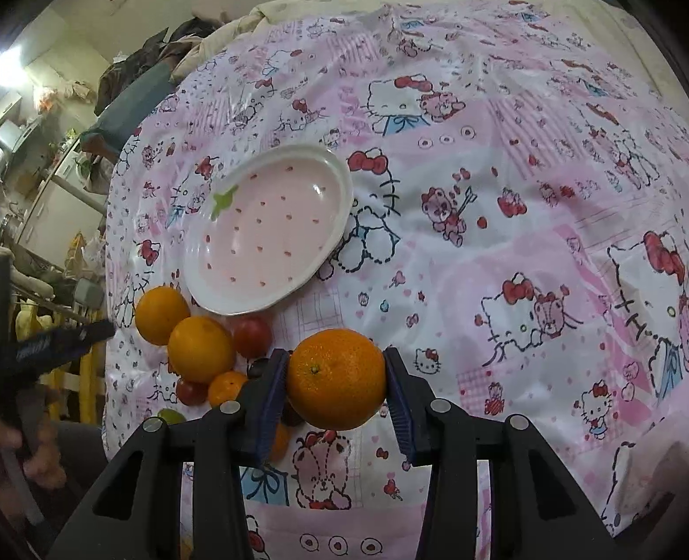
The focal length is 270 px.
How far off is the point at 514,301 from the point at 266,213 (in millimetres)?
252

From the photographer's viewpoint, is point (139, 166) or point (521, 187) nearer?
point (521, 187)

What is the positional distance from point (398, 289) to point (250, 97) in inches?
17.36

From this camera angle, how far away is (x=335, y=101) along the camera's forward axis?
32.0 cm

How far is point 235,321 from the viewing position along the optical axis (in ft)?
0.77

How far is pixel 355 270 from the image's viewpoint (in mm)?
210

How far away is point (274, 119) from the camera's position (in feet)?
1.06

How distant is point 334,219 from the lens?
9.30 inches

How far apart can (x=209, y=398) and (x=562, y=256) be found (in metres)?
0.30

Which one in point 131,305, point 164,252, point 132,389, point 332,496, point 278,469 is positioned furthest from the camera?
point 164,252

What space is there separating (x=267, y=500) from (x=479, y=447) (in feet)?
0.57

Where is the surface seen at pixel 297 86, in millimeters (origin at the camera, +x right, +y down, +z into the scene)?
(-74, -323, 364)

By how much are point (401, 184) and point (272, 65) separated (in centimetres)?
45.2

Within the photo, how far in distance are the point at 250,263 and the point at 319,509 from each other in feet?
0.75

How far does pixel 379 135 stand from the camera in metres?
0.26

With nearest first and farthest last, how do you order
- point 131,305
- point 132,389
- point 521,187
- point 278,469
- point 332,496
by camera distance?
1. point 332,496
2. point 278,469
3. point 521,187
4. point 132,389
5. point 131,305

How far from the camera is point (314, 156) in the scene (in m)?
0.27

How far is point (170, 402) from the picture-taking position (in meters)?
0.22

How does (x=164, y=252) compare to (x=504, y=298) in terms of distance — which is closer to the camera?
(x=504, y=298)

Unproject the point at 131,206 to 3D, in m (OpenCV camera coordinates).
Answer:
(-0.413, -0.147, 0.395)

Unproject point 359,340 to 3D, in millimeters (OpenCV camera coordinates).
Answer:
(6, 25, 110)

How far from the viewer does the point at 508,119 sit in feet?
0.65

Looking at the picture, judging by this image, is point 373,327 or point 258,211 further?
point 258,211
